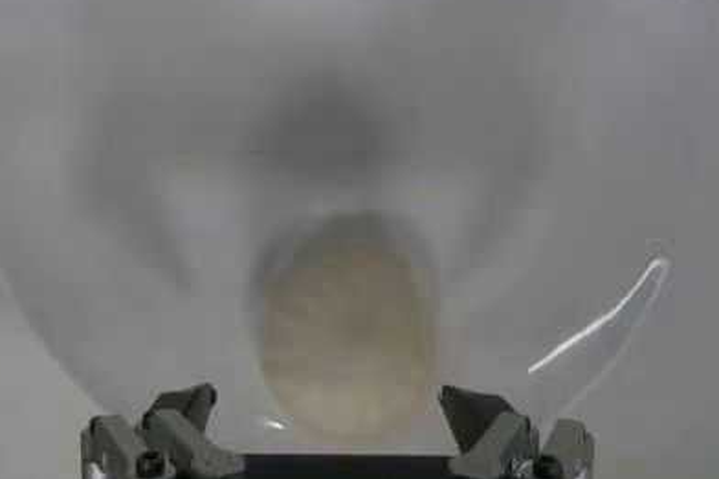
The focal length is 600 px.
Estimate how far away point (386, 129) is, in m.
0.277
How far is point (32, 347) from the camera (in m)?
0.279
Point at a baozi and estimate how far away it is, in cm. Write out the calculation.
Position in the image: (349, 325)
Edges: (340, 214), (352, 442)
Size in pixels = sqrt((352 - 340)**2 + (442 - 214)**2) = 228 px
Physical size ~ 10.9 cm
Depth = focal length * physical size / size in pixels = 600 * 10.9 / 228 = 28.7 cm
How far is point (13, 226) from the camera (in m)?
0.268
